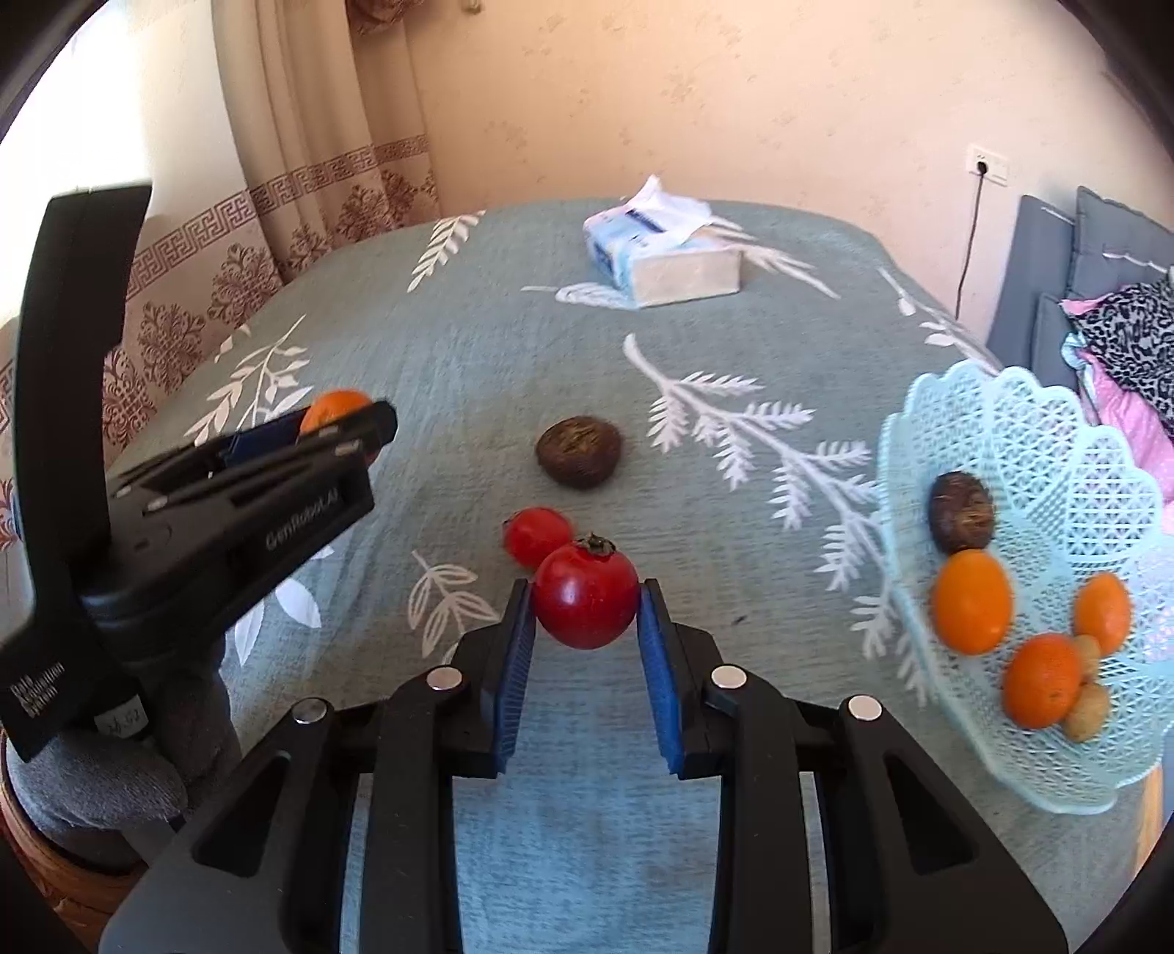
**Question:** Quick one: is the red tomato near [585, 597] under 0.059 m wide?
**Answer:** Yes.

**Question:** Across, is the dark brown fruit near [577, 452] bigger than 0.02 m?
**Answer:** Yes.

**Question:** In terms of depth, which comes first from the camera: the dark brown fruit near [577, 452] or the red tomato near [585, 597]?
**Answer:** The red tomato.

